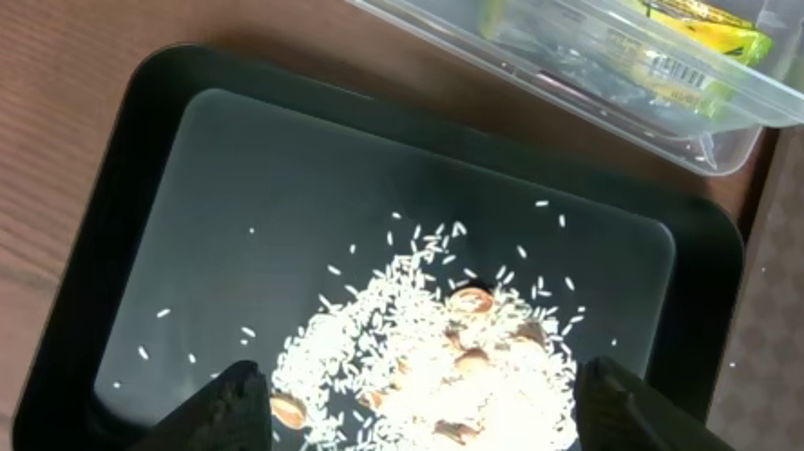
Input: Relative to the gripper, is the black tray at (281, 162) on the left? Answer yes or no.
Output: yes
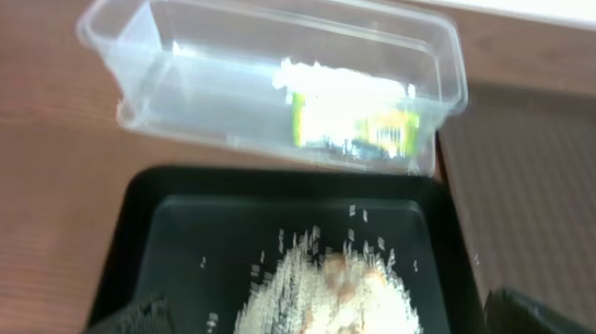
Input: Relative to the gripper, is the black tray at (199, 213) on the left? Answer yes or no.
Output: yes
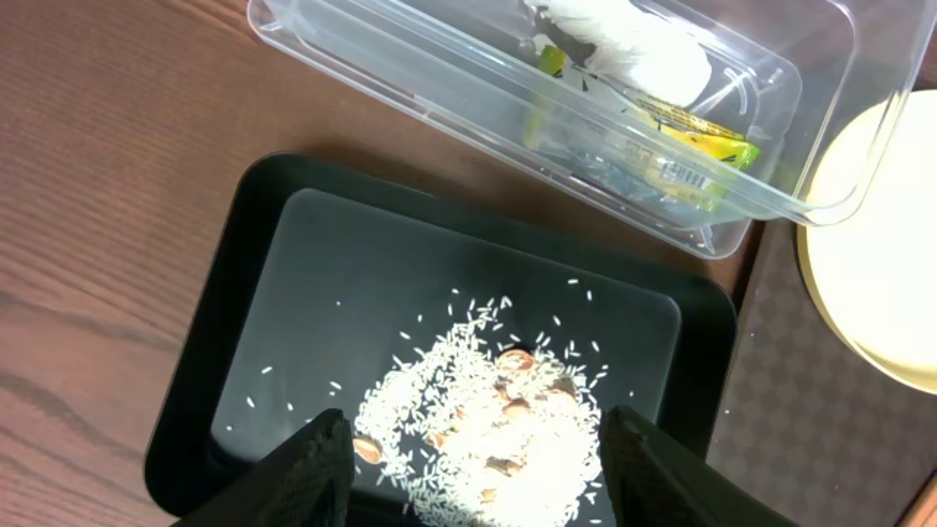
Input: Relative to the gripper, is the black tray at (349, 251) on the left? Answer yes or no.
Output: yes
